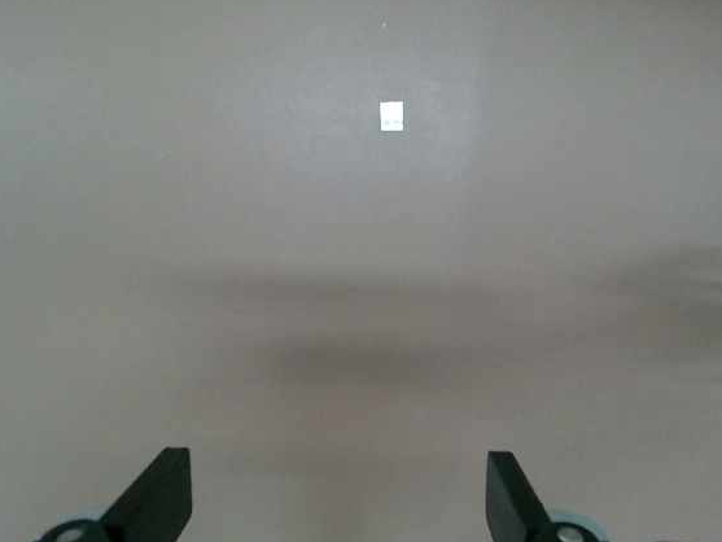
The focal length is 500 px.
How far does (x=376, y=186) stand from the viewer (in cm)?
55.6

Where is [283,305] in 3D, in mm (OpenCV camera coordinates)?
(-89, 40, 583)

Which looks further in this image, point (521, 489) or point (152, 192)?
point (152, 192)

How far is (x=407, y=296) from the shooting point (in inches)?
22.79

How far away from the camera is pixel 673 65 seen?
52.7cm

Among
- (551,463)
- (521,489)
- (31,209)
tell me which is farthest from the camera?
(551,463)

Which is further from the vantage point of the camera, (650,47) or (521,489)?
(650,47)

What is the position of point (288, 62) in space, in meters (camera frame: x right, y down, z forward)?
(-0.077, -0.221, 0.533)

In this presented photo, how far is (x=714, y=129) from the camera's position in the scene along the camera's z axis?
1.766 ft

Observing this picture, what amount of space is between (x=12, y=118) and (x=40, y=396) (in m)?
0.321

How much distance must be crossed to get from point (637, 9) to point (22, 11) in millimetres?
644

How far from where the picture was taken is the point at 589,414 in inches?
23.71

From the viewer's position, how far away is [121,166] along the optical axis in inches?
21.90

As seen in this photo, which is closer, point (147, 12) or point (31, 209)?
point (147, 12)

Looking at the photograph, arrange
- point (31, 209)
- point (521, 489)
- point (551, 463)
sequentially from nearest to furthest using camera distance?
point (521, 489), point (31, 209), point (551, 463)

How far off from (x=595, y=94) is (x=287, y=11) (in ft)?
1.118

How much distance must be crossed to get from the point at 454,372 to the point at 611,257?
0.224 m

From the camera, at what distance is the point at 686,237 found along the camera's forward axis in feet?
1.841

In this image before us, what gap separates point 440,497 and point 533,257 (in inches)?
12.58

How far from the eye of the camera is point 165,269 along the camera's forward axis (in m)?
0.577

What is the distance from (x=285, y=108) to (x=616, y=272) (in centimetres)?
41.6

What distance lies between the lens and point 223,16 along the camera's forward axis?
0.526 meters

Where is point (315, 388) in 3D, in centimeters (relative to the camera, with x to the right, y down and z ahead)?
(-5.4, 14.0, 60.1)
